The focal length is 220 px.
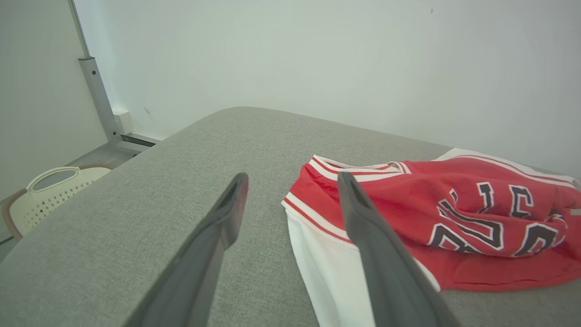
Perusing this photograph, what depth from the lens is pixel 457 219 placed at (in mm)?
193

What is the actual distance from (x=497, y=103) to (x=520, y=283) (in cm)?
52.5

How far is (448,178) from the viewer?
0.20m

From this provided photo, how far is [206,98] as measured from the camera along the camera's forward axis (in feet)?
2.39

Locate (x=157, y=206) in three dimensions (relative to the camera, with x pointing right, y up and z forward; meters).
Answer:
(-0.150, -0.037, 0.242)

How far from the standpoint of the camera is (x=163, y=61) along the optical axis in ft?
2.30

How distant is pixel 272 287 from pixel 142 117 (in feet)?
3.00

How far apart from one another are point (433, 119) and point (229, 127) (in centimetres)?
52.6

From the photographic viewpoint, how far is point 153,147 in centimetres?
34.6

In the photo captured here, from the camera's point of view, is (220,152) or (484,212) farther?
(220,152)

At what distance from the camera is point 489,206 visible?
0.19 meters

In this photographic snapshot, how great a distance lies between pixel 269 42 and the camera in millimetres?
597

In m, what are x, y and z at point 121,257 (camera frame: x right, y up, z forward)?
(-0.157, -0.079, 0.197)

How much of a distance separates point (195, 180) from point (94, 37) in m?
0.80

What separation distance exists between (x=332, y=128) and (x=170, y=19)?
60.2 centimetres

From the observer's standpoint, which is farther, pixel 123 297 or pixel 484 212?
pixel 484 212

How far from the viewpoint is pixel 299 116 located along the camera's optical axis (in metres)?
0.49

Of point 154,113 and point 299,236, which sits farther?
point 154,113

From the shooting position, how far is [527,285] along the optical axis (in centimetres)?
18.9

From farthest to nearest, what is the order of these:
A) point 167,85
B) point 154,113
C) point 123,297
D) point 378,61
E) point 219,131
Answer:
1. point 154,113
2. point 167,85
3. point 378,61
4. point 219,131
5. point 123,297

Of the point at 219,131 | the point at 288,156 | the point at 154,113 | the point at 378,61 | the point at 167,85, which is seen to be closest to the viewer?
the point at 288,156

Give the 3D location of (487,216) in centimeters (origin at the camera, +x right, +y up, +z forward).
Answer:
(17.4, -3.9, 18.9)

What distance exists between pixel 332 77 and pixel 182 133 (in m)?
0.42
